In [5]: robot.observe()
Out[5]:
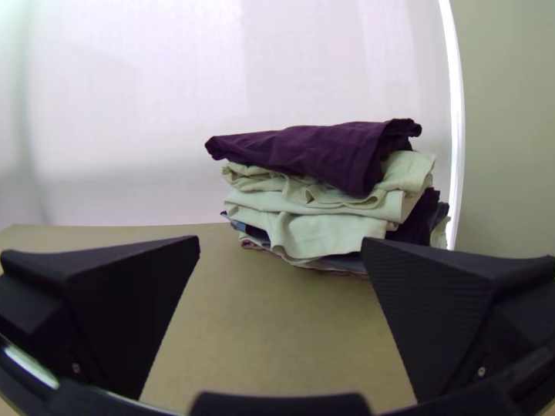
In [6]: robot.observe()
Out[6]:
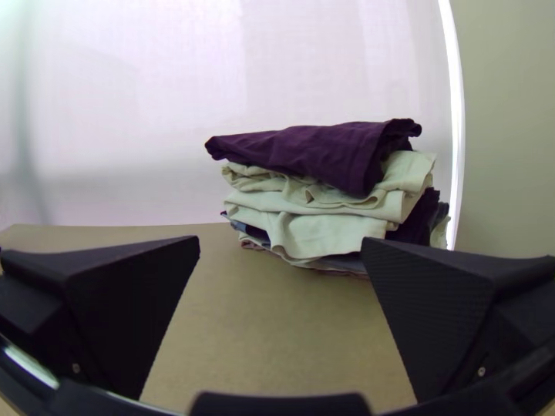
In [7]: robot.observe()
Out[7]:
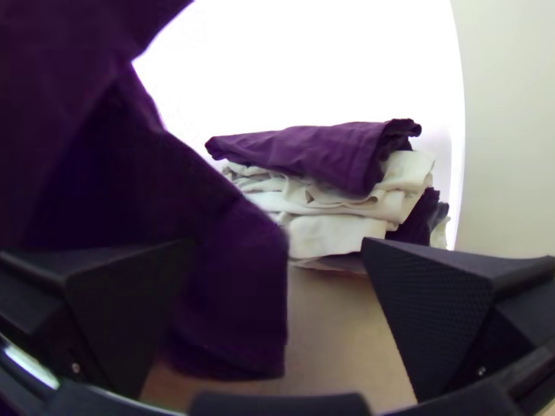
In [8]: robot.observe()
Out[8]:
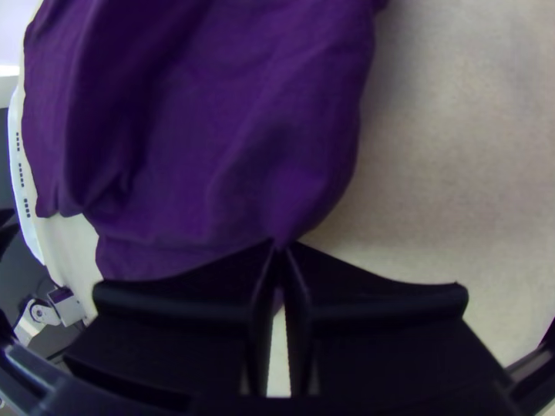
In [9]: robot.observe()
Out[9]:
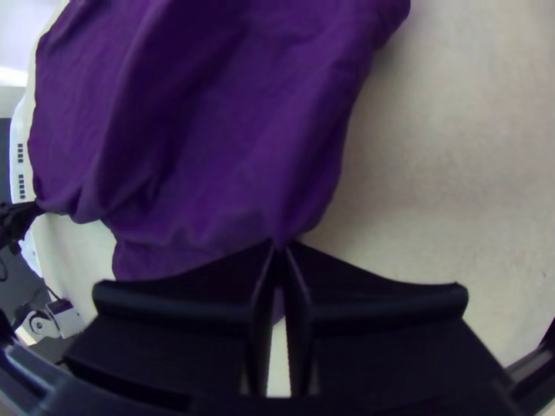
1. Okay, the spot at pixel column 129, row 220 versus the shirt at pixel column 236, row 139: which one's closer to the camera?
shirt at pixel column 236, row 139
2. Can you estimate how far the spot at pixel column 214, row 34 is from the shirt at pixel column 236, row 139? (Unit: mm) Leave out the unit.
65
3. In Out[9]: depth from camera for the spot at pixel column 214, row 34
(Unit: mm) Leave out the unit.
124
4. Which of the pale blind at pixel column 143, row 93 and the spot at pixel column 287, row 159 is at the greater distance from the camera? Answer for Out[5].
pale blind at pixel column 143, row 93
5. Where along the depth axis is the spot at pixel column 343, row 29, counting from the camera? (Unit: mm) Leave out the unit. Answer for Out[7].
523
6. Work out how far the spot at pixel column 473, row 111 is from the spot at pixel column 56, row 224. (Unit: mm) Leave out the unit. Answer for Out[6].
1350
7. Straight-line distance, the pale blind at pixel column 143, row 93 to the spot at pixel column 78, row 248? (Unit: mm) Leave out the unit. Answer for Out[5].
413
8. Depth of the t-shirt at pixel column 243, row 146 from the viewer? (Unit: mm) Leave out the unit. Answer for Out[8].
108
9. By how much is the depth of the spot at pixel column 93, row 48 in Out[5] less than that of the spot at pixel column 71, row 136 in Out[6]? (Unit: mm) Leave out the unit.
87
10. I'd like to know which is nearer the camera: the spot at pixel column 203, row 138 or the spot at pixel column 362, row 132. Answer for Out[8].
spot at pixel column 362, row 132
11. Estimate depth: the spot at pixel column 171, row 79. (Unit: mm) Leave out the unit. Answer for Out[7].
563
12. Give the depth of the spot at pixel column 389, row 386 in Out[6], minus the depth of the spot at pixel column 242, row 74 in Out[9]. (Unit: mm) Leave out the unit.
34
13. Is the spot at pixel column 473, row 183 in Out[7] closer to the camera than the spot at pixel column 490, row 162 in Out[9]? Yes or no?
no
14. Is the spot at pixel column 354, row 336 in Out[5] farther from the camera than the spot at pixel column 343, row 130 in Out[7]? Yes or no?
no
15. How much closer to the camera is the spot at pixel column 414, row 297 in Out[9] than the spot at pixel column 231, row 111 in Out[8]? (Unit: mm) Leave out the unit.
77
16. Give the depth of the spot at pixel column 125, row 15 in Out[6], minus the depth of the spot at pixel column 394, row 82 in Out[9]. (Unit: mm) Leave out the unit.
374
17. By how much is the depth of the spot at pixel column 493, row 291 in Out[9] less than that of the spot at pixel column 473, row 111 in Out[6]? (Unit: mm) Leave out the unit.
426
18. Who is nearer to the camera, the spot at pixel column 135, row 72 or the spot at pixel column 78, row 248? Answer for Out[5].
spot at pixel column 78, row 248
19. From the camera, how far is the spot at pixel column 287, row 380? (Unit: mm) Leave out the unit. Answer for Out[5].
195
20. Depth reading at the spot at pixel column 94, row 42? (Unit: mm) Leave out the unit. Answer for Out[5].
506
